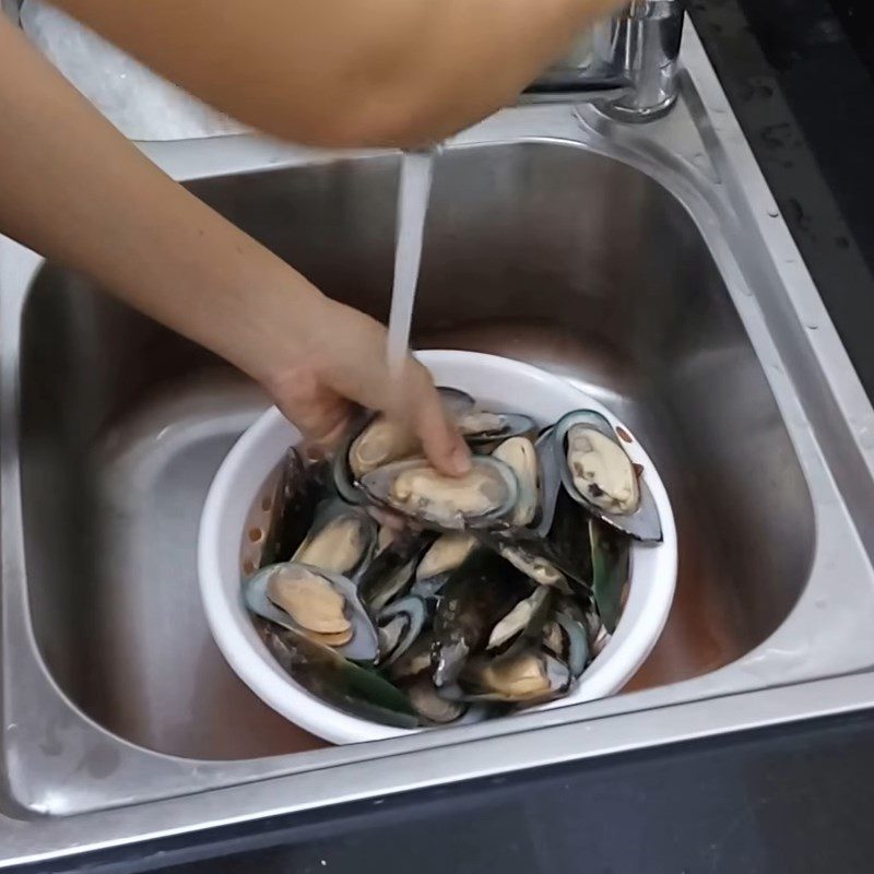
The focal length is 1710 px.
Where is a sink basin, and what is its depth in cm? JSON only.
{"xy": [474, 295], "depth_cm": 109.0}
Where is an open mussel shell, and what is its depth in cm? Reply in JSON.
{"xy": [445, 493], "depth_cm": 92.7}
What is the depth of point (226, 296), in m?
0.845
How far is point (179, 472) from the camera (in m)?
1.054
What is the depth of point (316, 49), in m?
0.591
